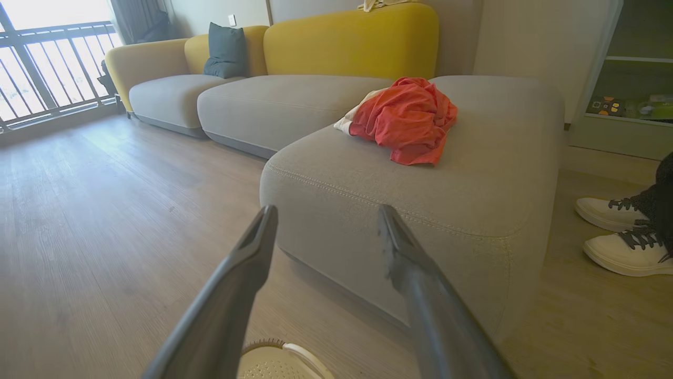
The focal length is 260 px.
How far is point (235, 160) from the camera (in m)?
1.42
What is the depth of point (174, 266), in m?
0.79
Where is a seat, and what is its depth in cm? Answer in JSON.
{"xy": [420, 179], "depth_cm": 42.3}
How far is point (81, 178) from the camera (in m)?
1.40
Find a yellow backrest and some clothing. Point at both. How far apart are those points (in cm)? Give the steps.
Yellow backrest: pixel (347, 39), depth ~ 130.1 cm
Clothing: pixel (407, 119), depth ~ 44.8 cm
Difference across the image ~ 62.0 cm
Depth difference = 130.1 - 44.8 = 85.3 cm
Straight-line distance = sqrt(difference across the image**2 + depth difference**2) = sqrt(62.0**2 + 85.3**2) = 105.5 cm
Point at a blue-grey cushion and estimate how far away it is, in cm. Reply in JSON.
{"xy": [225, 50], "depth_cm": 171.6}
